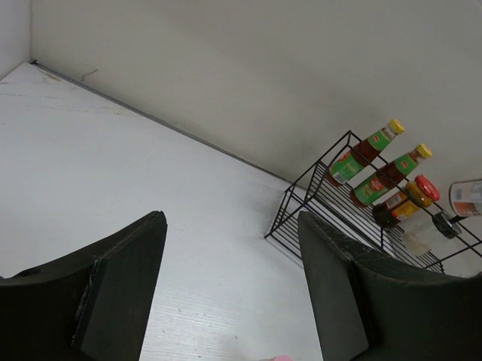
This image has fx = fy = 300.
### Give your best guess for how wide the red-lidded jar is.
5.7 cm

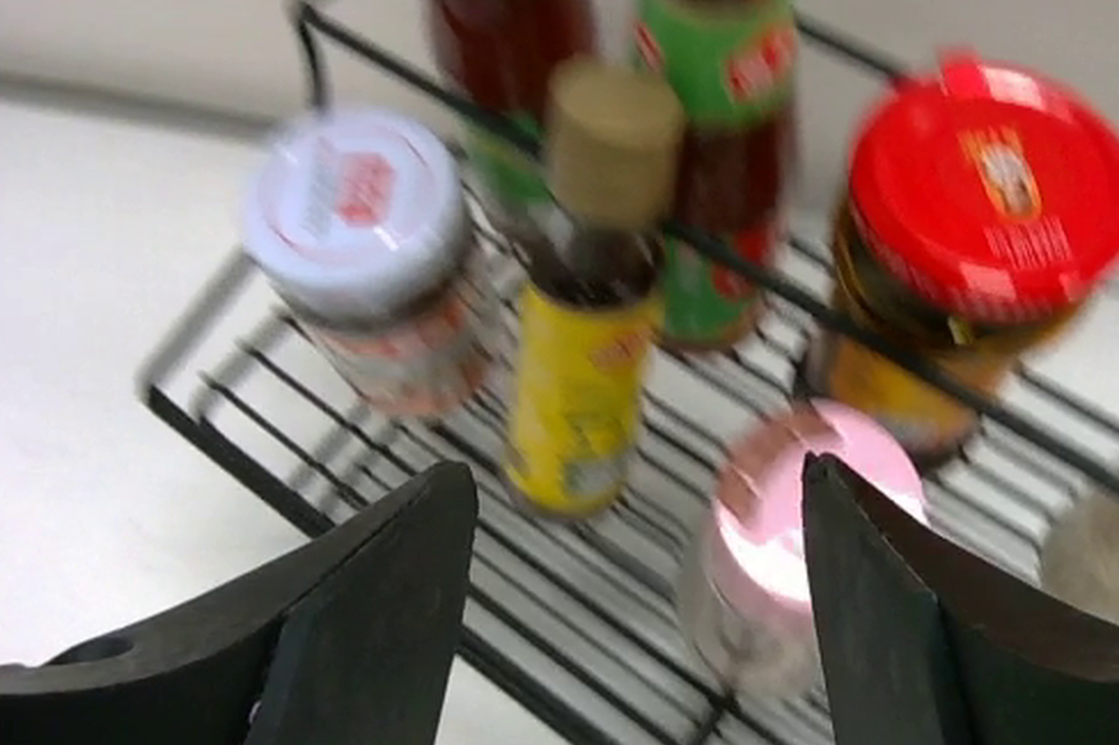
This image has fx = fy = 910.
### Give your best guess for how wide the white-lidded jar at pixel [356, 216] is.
5.9 cm

